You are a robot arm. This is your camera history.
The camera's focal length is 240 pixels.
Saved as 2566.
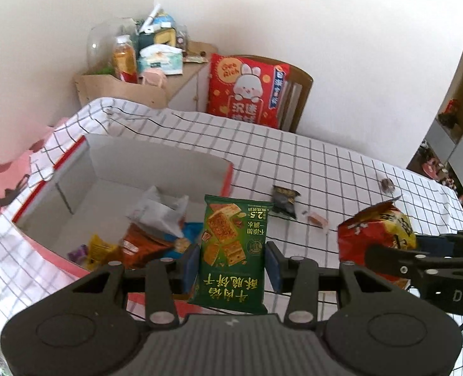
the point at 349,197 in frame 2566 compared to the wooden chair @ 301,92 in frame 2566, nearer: the point at 349,197 in frame 2566
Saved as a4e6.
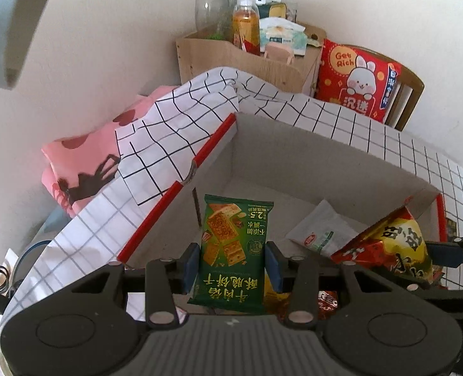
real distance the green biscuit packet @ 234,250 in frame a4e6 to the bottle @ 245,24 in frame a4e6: 0.52 m
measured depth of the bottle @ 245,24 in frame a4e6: 0.45 m
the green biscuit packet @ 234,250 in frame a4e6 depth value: 0.15 m
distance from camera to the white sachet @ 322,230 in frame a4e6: 0.28 m
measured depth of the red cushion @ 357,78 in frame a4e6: 0.77 m
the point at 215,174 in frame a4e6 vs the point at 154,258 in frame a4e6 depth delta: 0.07 m
